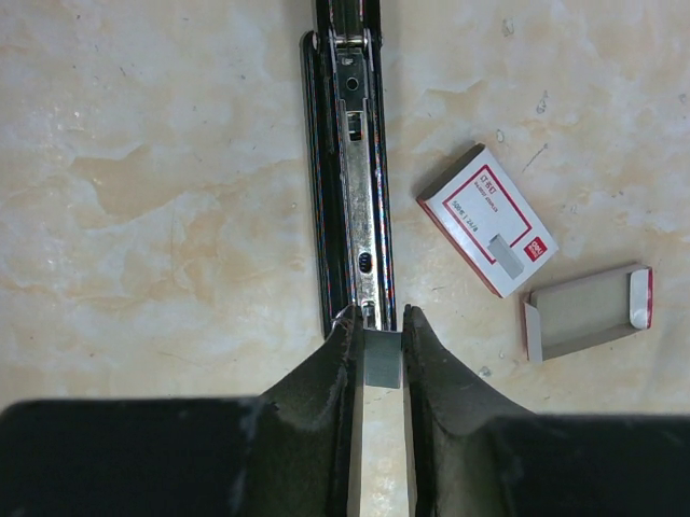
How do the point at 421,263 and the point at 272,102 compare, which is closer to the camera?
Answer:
the point at 272,102
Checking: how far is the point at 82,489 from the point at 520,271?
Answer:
0.221 m
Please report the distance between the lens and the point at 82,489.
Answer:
0.032 m
